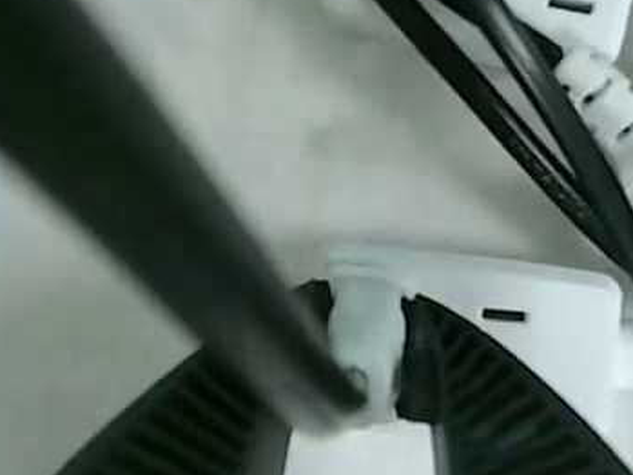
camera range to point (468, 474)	3.7 inches
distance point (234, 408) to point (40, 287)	2.1 inches
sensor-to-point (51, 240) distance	5.6 inches
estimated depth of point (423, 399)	4.6 inches
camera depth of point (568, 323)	5.2 inches
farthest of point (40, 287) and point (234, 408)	point (40, 287)
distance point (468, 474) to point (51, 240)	3.2 inches
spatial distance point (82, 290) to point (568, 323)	3.2 inches
